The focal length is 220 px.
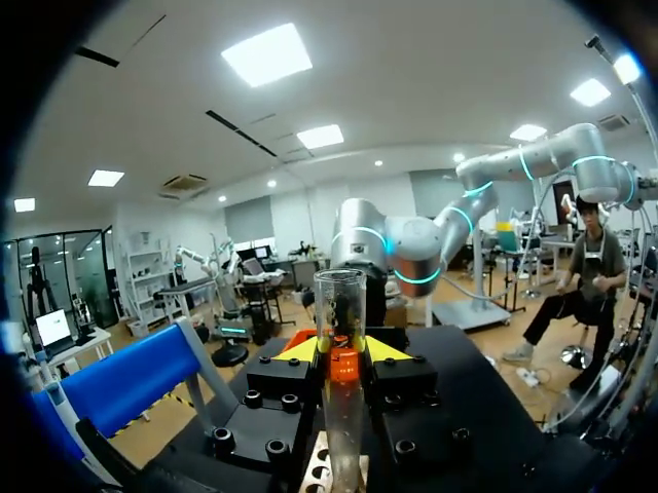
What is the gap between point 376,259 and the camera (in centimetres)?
33.5

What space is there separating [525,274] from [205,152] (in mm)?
5729

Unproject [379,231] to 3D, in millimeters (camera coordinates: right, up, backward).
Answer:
(71, 45, -381)

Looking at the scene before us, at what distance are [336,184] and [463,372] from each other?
5259 mm

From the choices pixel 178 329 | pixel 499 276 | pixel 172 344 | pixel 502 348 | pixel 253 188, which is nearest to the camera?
pixel 172 344

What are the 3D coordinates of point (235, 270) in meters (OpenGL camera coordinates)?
(-1.519, -0.200, -2.954)

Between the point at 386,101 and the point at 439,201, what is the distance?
11.869ft

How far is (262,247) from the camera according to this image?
18.129 ft

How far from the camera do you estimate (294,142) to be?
9.565 ft

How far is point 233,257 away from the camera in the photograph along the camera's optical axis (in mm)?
3064

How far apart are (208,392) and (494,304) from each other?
3115 mm

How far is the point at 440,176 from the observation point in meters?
4.948

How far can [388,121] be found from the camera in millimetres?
2587

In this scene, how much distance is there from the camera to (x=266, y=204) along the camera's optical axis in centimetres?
554.0

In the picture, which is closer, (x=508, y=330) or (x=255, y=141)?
(x=508, y=330)

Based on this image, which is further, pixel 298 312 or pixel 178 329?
pixel 298 312

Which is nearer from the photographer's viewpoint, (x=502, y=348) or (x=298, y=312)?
(x=502, y=348)

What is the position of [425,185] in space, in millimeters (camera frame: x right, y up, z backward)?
(2165, 1817, -5029)

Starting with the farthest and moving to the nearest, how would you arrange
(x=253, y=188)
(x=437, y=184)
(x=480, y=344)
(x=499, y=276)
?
(x=437, y=184), (x=253, y=188), (x=499, y=276), (x=480, y=344)

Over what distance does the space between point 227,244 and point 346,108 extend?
2685 mm

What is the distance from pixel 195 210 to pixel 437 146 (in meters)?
5.827

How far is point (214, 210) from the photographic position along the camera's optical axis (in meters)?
5.498

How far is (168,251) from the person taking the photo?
378.5 centimetres
